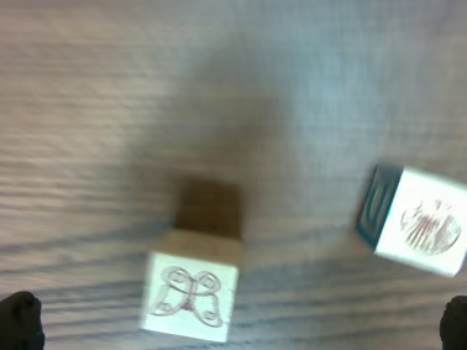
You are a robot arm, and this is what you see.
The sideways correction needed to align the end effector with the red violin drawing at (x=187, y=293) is 2 cm left.
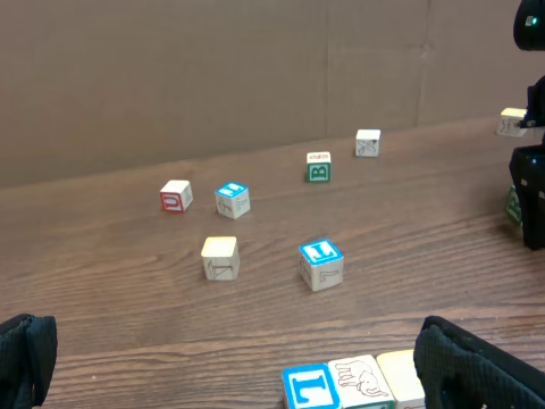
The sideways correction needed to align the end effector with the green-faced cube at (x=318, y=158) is 13 cm right.
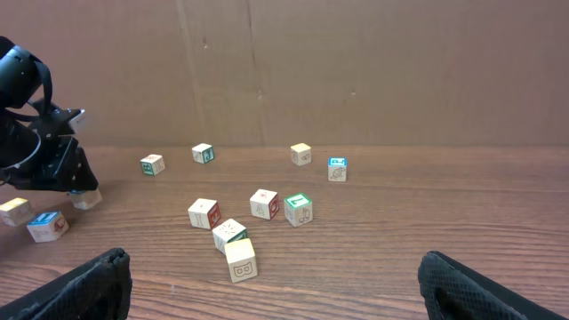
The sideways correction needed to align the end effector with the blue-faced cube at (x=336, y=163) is 9 cm right.
